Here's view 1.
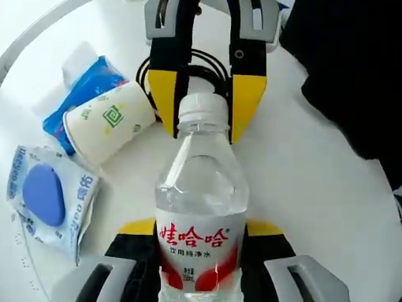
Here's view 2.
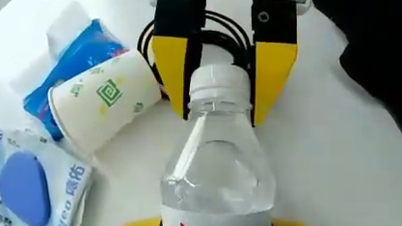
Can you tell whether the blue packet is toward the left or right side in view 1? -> left
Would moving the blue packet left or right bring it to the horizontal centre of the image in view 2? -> right
